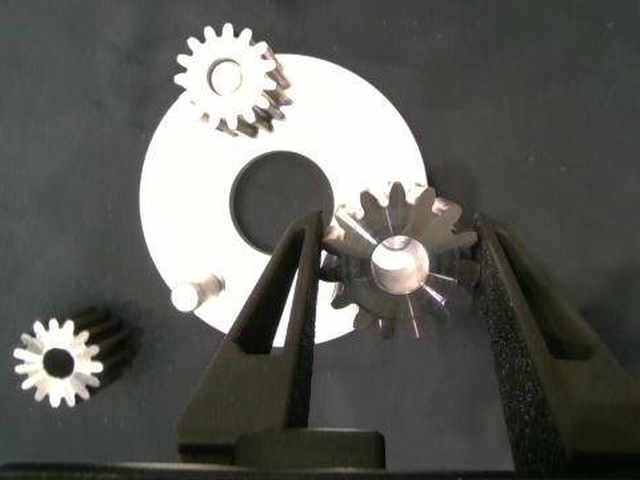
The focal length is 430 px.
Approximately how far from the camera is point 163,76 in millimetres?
213

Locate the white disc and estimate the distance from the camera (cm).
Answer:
(187, 174), 20.8 cm

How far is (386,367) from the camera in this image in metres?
0.22

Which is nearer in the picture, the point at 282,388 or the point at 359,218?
the point at 282,388

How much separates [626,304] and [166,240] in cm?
22.5

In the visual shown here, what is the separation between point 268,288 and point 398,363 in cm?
14.1

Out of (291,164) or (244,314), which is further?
(291,164)

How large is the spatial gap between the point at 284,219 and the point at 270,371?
0.14 metres

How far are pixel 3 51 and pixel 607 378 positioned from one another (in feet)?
0.91

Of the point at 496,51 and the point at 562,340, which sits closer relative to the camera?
the point at 562,340

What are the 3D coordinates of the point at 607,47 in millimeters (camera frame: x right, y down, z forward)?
(133, -89, 186)

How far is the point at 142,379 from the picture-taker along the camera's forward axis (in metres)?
0.23

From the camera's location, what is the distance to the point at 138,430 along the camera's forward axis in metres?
0.23

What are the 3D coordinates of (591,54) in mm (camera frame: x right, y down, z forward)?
(125, -86, 188)

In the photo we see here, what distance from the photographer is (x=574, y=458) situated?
60 millimetres

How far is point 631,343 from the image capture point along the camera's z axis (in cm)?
19.9

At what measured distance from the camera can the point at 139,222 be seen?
0.22m

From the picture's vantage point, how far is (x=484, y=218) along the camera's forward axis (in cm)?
11.0
